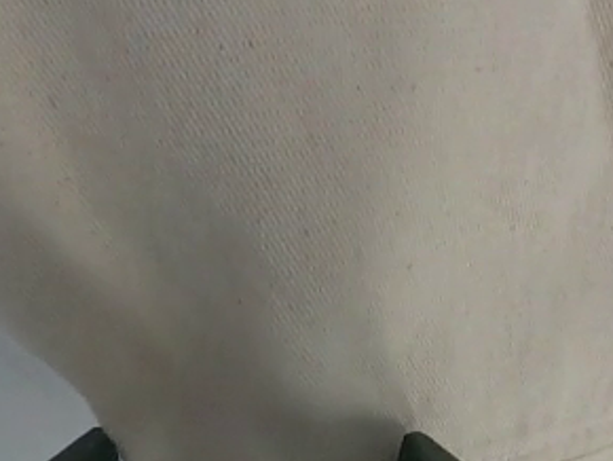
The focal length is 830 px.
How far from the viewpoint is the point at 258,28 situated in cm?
14.1

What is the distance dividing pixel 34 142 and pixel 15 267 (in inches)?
0.87

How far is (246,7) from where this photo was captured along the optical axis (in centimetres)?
13.9

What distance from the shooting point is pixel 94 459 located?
127 millimetres

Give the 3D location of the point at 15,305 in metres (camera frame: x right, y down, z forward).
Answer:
(-0.052, 0.013, 0.145)

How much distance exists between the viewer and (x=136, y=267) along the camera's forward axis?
149 millimetres

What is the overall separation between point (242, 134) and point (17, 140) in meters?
0.037

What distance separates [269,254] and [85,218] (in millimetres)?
34

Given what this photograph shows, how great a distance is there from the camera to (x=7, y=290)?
143mm

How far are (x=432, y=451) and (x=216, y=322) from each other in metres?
0.048

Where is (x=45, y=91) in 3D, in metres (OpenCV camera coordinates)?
(-0.043, -0.022, 0.136)

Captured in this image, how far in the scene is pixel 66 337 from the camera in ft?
0.485

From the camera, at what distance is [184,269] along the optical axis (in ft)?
0.496

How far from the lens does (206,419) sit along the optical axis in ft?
0.522

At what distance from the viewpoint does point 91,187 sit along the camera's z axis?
5.62 inches

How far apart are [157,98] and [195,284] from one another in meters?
0.034

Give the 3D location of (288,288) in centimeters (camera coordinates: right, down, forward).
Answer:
(-0.3, 1.1, 15.6)
